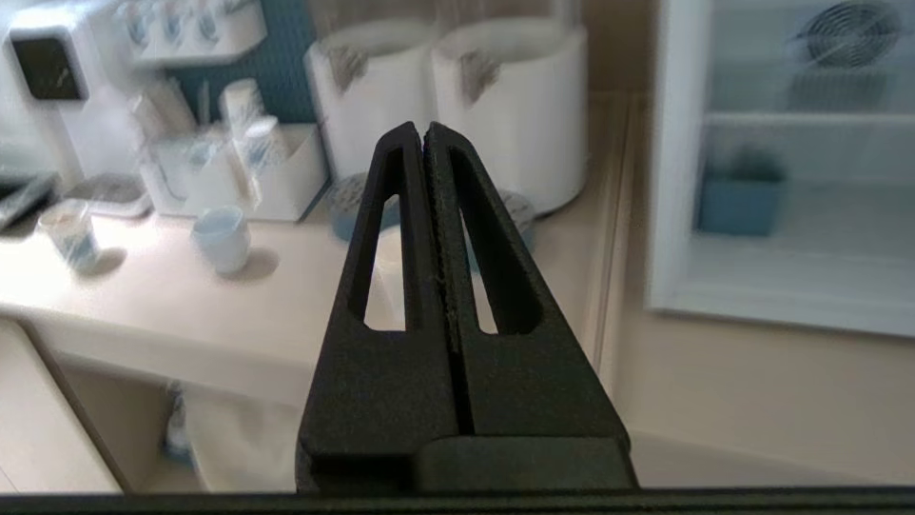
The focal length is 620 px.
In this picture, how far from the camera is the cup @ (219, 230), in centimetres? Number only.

90.7

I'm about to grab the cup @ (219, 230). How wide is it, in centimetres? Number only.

7.3

